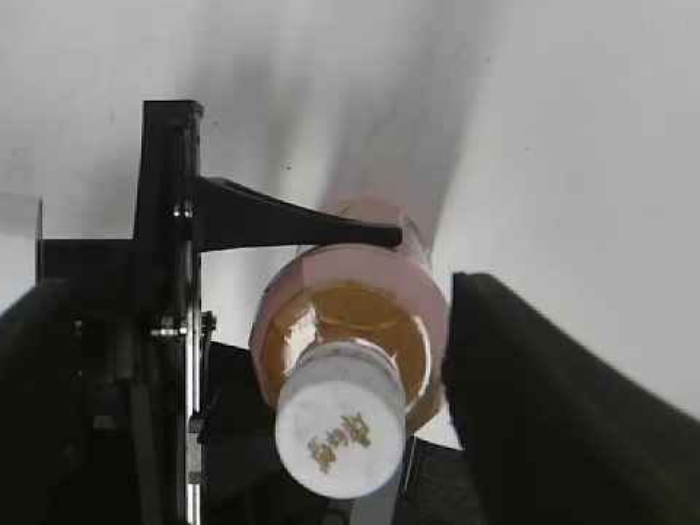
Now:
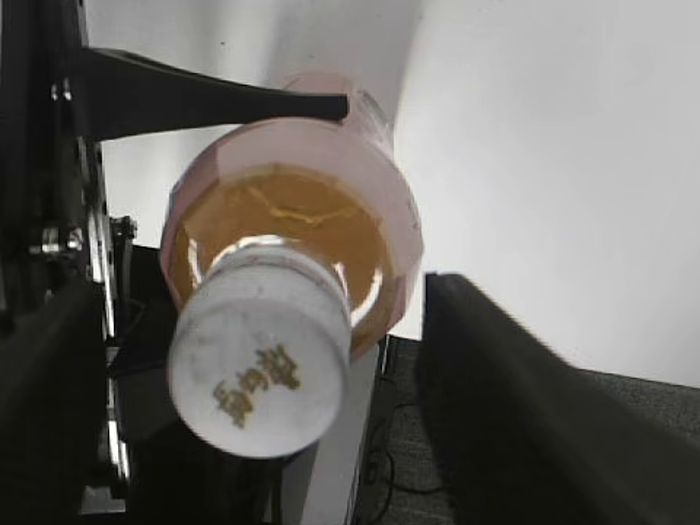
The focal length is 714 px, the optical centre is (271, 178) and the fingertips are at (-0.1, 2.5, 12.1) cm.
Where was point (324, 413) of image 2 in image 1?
[387, 467]
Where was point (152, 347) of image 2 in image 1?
[231, 422]
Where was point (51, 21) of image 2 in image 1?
[176, 156]
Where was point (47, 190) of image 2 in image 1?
[162, 286]
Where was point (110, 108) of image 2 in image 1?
[218, 226]
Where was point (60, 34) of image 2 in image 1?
[182, 166]
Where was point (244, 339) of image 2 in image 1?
[333, 406]
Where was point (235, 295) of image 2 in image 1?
[327, 374]
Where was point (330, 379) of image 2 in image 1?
[392, 442]
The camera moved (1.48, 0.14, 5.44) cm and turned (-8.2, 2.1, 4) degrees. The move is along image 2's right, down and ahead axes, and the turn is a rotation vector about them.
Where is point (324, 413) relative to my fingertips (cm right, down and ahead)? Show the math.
Same point in image 1: (387, 467)
Lens distortion: small
With the camera's turn undone = (387, 467) rotated by (8.2, -2.1, -4) degrees = (371, 345)
Disparity in y = 345 - 413 = -68 px
Pixels from centre = 345 - 178 = 167 px
Depth = (focal length * move down - pixels from centre * move ahead) / disparity = (714 * 0.14 - 167 * 5.44) / (-68) = (99.96 - 908.48) / (-68) = -808.52 / (-68) = 11.9 cm
Right of the camera = (x - centre x) * depth / focal length = (324 - 271) * 11.9 / 714 = 0.9 cm
Down from the camera = (y - centre y) * depth / focal length = (413 - 178) * 11.9 / 714 = 3.9 cm
From the fingertips = (right, down, depth) - fingertips = (0.9, 3.9, 11.9) - (-0.1, 2.5, 12.1) = (1.0, 1.4, -0.2) cm
If I closed now, would that point be between the fingertips? maybe
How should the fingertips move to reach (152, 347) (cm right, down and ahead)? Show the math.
Same point in image 1: (231, 422)
Lens distortion: small
With the camera's turn undone = (231, 422) rotated by (8.2, -2.1, -4) degrees = (220, 316)
Disparity in x = 220 - 152 = 68 px
Pixels from centre = 220 - 271 = -51 px
Depth = (focal length * move right - pixels from centre * move ahead) / disparity = (714 * 1.48 - (-51) * 5.44) / 68 = (1056.72 - (-277.44)) / 68 = 1334.16 / 68 = 19.6 cm
Right of the camera = (x - centre x) * depth / focal length = (152 - 271) * 19.6 / 714 = -3.3 cm
Down from the camera = (y - centre y) * depth / focal length = (347 - 178) * 19.6 / 714 = 4.6 cm
From the fingertips = (right, down, depth) - fingertips = (-3.3, 4.6, 19.6) - (-0.1, 2.5, 12.1) = (-3.2, 2.1, 7.5) cm
If I closed now, would that point be between the fingertips? no
